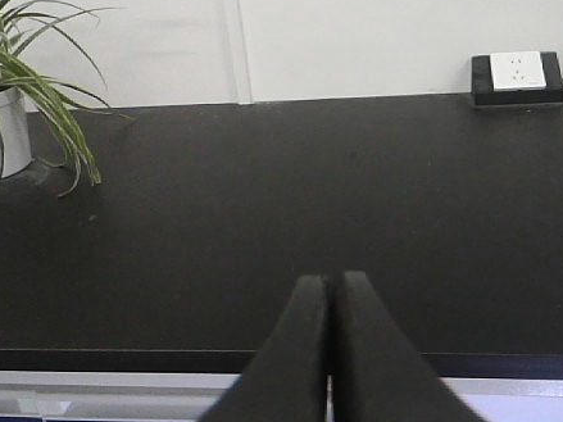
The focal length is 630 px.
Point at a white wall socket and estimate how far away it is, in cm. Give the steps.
Pixel: (514, 69)
Edge pixels: (492, 72), (543, 69)
Size in pixels = √((543 − 492)² + (72 − 69)²) = 51 px
True size ≈ 8.6 cm
Depth = focal length × true size ÷ size in pixels = 630 × 8.6 ÷ 51 = 106.2 cm
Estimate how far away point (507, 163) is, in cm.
84.5
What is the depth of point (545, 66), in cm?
109.7
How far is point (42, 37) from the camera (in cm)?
122.2
